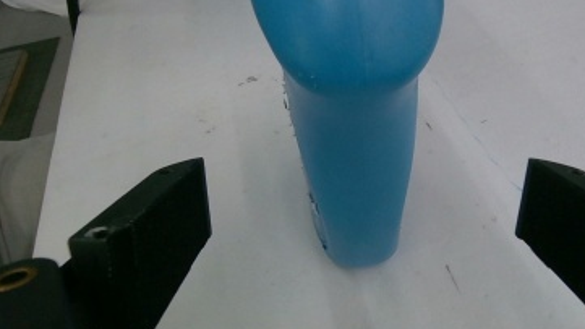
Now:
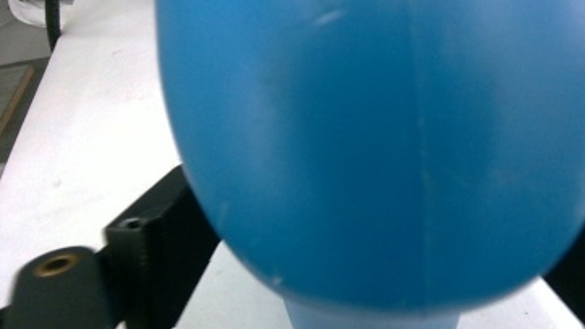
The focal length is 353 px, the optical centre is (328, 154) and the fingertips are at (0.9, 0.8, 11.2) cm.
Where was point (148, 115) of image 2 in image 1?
[169, 78]
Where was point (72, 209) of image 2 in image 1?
[120, 154]
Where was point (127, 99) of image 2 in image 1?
[150, 66]
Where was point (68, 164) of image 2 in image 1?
[110, 120]
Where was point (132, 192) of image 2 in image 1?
[166, 137]
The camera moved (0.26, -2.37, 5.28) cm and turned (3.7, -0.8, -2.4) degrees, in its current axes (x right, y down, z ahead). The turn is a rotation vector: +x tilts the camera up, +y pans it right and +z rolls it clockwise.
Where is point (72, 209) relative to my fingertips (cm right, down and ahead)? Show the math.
Same point in image 1: (120, 154)
Lens distortion: small
Without the rotation = (120, 154) rotated by (-3.7, 0.8, 2.4) degrees = (126, 168)
Disparity in x = 126 - 72 = 54 px
Pixels from centre = 126 - 328 = -202 px
Depth = (focal length * move right - pixels from centre * move ahead) / disparity = (353 * 0.26 - (-202) * 5.28) / 54 = (91.78 - (-1066.56)) / 54 = 1158.34 / 54 = 21.5 cm
Right of the camera ~ -15.8 cm
Down from the camera ~ 3.4 cm
Offset = (right, down, depth) - fingertips = (-15.8, 3.4, 21.5) - (0.9, 0.8, 11.2) = (-16.7, 2.6, 10.3) cm
Is that point where the fingertips would close? no
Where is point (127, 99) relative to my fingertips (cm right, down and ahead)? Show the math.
Same point in image 1: (150, 66)
Lens distortion: small
Without the rotation = (150, 66) rotated by (-3.7, 0.8, 2.4) degrees = (162, 83)
Disparity in x = 162 - 127 = 35 px
Pixels from centre = 162 - 328 = -166 px
Depth = (focal length * move right - pixels from centre * move ahead) / disparity = (353 * 0.26 - (-166) * 5.28) / 35 = (91.78 - (-876.48)) / 35 = 968.26 / 35 = 27.7 cm
Right of the camera ~ -16.0 cm
Down from the camera ~ -4.4 cm
Offset = (right, down, depth) - fingertips = (-16.0, -4.4, 27.7) - (0.9, 0.8, 11.2) = (-16.9, -5.2, 16.5) cm
Is that point where the fingertips would close? no
